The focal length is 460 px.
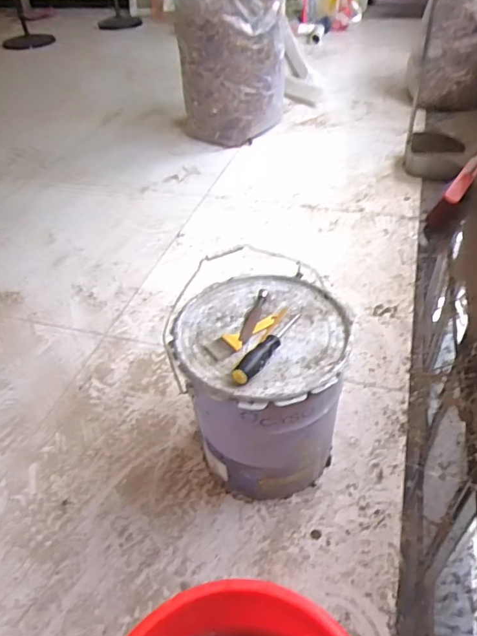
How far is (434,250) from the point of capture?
144.2 centimetres

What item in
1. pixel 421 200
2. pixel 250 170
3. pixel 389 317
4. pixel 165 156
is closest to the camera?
pixel 389 317

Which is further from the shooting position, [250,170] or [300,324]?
[250,170]

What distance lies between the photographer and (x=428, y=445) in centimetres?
93.1

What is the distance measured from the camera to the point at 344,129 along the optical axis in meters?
2.109

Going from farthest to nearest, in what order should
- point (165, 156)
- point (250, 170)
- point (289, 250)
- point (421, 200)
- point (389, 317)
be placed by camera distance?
point (165, 156)
point (250, 170)
point (421, 200)
point (289, 250)
point (389, 317)

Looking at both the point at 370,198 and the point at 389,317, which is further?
the point at 370,198

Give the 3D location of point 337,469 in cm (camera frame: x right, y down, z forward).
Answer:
(19.7, 30.1, 90.7)

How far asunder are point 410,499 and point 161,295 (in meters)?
0.854

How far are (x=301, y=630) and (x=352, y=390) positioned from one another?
611 millimetres

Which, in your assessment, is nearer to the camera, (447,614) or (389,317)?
(447,614)

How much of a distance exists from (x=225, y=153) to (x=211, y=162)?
99 mm

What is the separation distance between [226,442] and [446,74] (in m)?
2.103

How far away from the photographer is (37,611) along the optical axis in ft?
2.466

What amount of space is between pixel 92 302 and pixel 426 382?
0.937 meters

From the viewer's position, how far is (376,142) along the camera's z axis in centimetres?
199.0

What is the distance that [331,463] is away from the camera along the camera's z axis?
0.918m

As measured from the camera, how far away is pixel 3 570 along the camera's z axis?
0.807m

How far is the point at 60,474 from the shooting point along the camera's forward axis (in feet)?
3.078

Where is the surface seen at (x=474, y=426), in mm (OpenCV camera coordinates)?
(496, 229, 957)

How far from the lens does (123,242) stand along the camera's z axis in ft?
5.224

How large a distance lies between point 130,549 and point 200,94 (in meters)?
1.836

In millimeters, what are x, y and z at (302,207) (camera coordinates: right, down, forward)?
(229, -394, 1674)
